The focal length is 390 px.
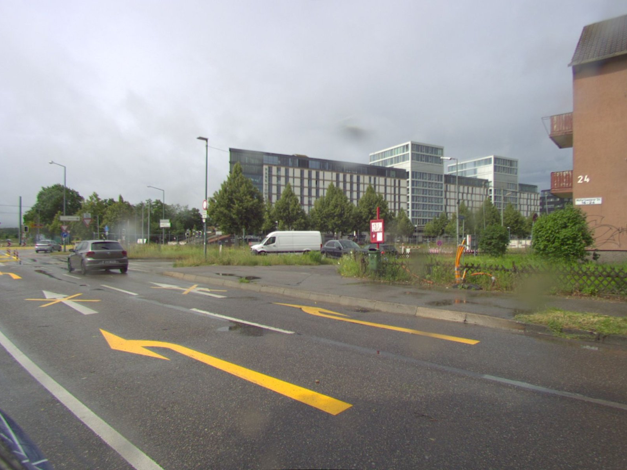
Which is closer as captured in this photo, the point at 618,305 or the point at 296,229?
the point at 618,305

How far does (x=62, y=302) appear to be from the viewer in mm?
9607

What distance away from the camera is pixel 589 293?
8997mm

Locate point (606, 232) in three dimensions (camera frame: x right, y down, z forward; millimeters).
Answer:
(12990, -109, 17205)

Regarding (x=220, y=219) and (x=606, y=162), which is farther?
(x=220, y=219)

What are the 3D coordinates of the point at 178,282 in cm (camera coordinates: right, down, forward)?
(-494, 171, 1435)

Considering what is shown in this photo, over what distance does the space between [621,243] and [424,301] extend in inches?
446

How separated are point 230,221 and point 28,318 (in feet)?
193

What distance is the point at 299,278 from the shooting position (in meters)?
14.2

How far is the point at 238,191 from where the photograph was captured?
6826cm

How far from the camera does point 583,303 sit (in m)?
8.37

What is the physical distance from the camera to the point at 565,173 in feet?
63.4

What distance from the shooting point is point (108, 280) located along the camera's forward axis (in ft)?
49.9

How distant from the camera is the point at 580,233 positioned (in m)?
15.0

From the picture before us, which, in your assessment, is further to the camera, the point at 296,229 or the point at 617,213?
the point at 296,229

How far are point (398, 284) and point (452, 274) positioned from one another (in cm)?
169

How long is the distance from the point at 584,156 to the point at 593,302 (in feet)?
40.2

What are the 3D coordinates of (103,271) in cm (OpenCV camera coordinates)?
(-837, 141, 1567)

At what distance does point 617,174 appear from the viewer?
17.0 metres

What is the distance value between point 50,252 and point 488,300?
1973 inches

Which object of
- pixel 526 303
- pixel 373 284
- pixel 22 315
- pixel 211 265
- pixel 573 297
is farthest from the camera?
pixel 211 265

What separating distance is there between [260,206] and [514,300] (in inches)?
2482

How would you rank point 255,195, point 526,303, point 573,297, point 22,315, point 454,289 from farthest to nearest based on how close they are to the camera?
point 255,195 → point 454,289 → point 526,303 → point 573,297 → point 22,315
